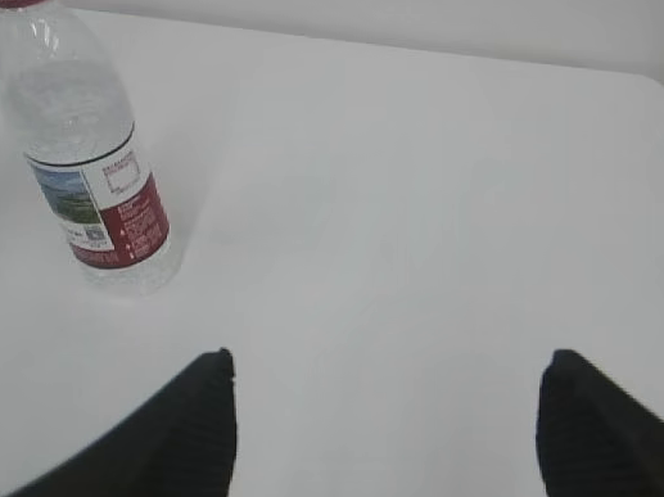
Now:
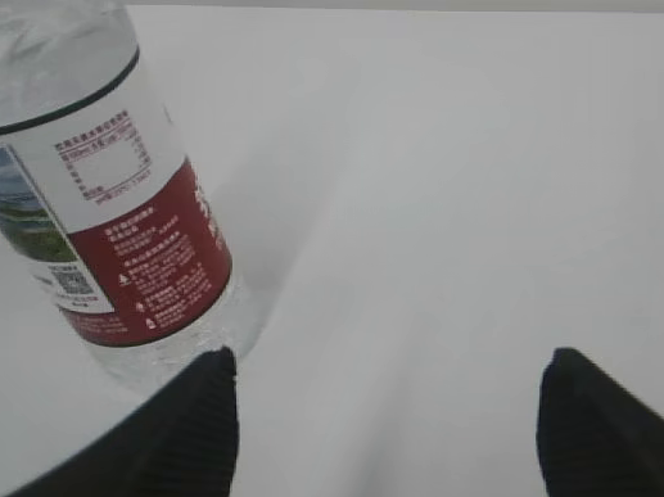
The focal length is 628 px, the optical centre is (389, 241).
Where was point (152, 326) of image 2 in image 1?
[132, 257]
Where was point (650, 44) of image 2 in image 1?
[415, 77]
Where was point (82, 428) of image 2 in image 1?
[81, 316]
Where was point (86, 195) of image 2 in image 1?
[112, 191]
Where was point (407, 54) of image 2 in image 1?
[258, 70]
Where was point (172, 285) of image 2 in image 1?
[144, 235]
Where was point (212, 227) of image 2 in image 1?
[161, 203]
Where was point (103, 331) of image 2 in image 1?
[105, 261]
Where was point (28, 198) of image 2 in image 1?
[83, 193]
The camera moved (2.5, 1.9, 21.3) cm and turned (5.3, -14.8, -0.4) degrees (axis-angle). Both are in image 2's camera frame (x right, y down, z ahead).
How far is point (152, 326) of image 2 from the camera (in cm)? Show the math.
In image 1: (132, 257)
Lens distortion: small
Without the rotation = (132, 257) rotated by (-5.3, 14.8, 0.4) degrees = (306, 312)
Shift in x = 306 - 152 = 154 px
Pixels from centre = 306 - 389 = -83 px
Depth = (focal length · move right - pixels from centre · move ahead) / shift = (628 · 2.5 - (-83) · 21.3) / 154 = (1570 - (-1767.9)) / 154 = 3337.9 / 154 = 21.7 cm
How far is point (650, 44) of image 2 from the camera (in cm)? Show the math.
In image 1: (415, 77)
Lens distortion: small
Without the rotation = (415, 77) rotated by (-5.3, 14.8, 0.4) degrees = (582, 133)
Shift in y = 133 - 44 = 89 px
Pixels from centre = 133 - 241 = -108 px
Depth = (focal length · move down - pixels from centre · move ahead) / shift = (628 · 1.9 - (-108) · 21.3) / 89 = (1193.2 - (-2300.4)) / 89 = 3493.6 / 89 = 39.3 cm
